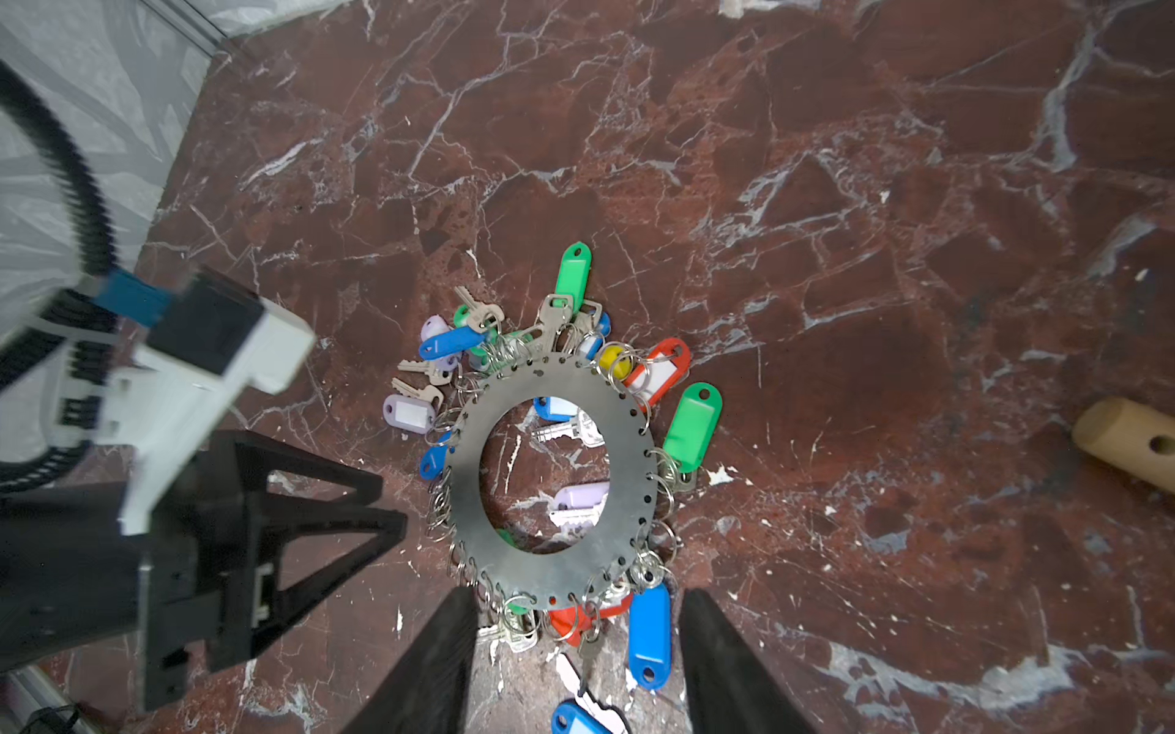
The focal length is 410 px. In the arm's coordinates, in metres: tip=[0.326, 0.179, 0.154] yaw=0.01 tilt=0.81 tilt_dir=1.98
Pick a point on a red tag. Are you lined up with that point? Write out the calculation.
Red tag: pixel (661, 369)
Going straight down, the gripper lands at: (669, 537)
Gap right in the picture ≈ 0.003 m
Gap up in the picture ≈ 0.087 m
Picture right, in the arm's axes = (cos(yaw), sin(yaw)) = (cos(0.01), sin(0.01)) = (1.000, 0.010)
Picture up, in the arm's axes = (-sin(yaw), cos(yaw)) = (-0.010, 1.000)
Move = gap right × picture right + gap up × picture up = 0.003 × (1.000, 0.010) + 0.087 × (-0.010, 1.000) = (0.002, 0.087) m
New position = tip + move = (0.326, 0.179) + (0.002, 0.087) = (0.328, 0.266) m
Distance to move = √(0.002² + 0.087²) = 0.087 m
Lined up (within 0.02 m)? 0.087 ≥ 0.02, so no
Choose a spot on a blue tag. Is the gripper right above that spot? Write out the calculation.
Blue tag: pixel (649, 635)
Going straight down, the gripper lands at: (669, 537)
Gap right in the picture ≈ -0.011 m
Gap up in the picture ≈ -0.044 m
Picture right, in the arm's axes = (cos(yaw), sin(yaw)) = (cos(0.01), sin(0.01)) = (1.000, 0.010)
Picture up, in the arm's axes = (-sin(yaw), cos(yaw)) = (-0.010, 1.000)
Move = gap right × picture right + gap up × picture up = -0.011 × (1.000, 0.010) + (-0.044) × (-0.010, 1.000) = (-0.011, -0.044) m
New position = tip + move = (0.326, 0.179) + (-0.011, -0.044) = (0.315, 0.135) m
Distance to move = √((-0.011)² + (-0.044)²) = 0.045 m
Lined up (within 0.02 m)? 0.045 ≥ 0.02, so no
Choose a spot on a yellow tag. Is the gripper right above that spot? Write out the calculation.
Yellow tag: pixel (615, 359)
Going straight down, the gripper lands at: (669, 537)
Gap right in the picture ≈ -0.024 m
Gap up in the picture ≈ 0.095 m
Picture right, in the arm's axes = (cos(yaw), sin(yaw)) = (cos(0.01), sin(0.01)) = (1.000, 0.010)
Picture up, in the arm's axes = (-sin(yaw), cos(yaw)) = (-0.010, 1.000)
Move = gap right × picture right + gap up × picture up = -0.024 × (1.000, 0.010) + 0.095 × (-0.010, 1.000) = (-0.025, 0.095) m
New position = tip + move = (0.326, 0.179) + (-0.025, 0.095) = (0.301, 0.274) m
Distance to move = √((-0.025)² + 0.095²) = 0.098 m
Lined up (within 0.02 m)? 0.098 ≥ 0.02, so no
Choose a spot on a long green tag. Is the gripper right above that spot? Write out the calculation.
Long green tag: pixel (573, 270)
Going straight down, the gripper lands at: (669, 537)
Gap right in the picture ≈ -0.050 m
Gap up in the picture ≈ 0.156 m
Picture right, in the arm's axes = (cos(yaw), sin(yaw)) = (cos(0.01), sin(0.01)) = (1.000, 0.010)
Picture up, in the arm's axes = (-sin(yaw), cos(yaw)) = (-0.010, 1.000)
Move = gap right × picture right + gap up × picture up = -0.050 × (1.000, 0.010) + 0.156 × (-0.010, 1.000) = (-0.052, 0.155) m
New position = tip + move = (0.326, 0.179) + (-0.052, 0.155) = (0.274, 0.334) m
Distance to move = √((-0.052)² + 0.155²) = 0.163 m
Lined up (within 0.02 m)? 0.163 ≥ 0.02, so no
